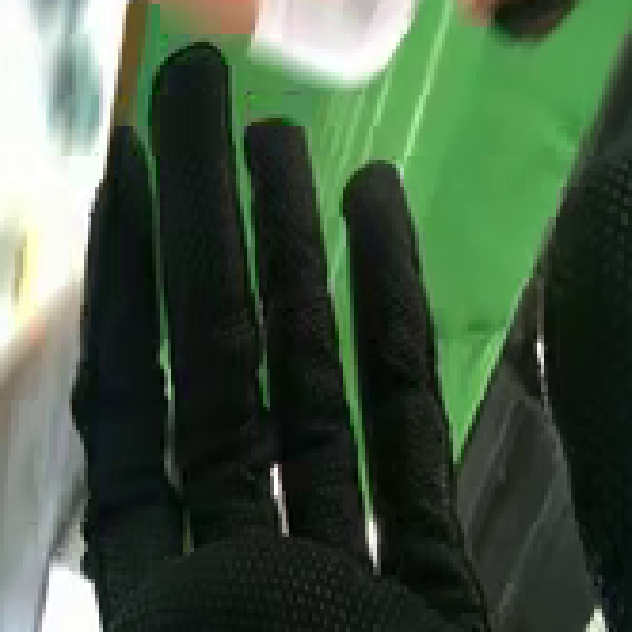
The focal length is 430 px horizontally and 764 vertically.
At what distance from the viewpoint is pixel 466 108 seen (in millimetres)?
1218

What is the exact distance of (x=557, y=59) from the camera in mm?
1198

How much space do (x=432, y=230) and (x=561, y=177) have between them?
0.356 m

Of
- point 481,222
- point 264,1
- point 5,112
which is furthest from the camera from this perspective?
point 481,222

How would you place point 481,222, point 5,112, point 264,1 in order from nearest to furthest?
point 5,112 < point 264,1 < point 481,222

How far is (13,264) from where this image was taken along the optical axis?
283 mm

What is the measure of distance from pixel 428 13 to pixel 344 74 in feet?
1.517

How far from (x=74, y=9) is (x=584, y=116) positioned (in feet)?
4.273

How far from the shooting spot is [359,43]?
76.6 centimetres

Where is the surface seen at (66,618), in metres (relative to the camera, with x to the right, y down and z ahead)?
(-1.494, 1.020, 2.434)

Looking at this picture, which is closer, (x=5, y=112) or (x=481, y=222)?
(x=5, y=112)

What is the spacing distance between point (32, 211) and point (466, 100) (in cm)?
114.3

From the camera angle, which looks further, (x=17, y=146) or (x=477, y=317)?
(x=477, y=317)

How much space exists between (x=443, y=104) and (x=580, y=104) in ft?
1.193

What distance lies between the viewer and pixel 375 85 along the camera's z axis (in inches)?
45.65

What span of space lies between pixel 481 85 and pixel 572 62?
23.7 centimetres

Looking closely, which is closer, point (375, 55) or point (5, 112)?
point (5, 112)

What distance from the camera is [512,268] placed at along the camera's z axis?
1.270m

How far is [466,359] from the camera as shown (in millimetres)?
1296

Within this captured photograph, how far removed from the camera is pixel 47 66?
0.885 feet

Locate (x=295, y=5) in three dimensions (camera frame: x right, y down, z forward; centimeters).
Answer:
(-3.5, -28.2, 70.0)

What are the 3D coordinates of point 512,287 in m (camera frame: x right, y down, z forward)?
(0.560, -0.045, 1.276)

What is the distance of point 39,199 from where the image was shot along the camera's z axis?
30.0 cm
